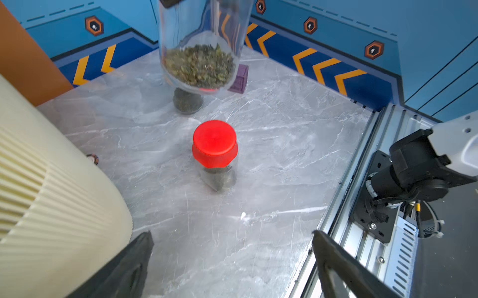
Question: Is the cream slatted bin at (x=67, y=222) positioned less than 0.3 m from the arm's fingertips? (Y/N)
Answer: Y

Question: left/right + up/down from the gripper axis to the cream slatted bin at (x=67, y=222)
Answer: left by 0.155 m / down by 0.042 m

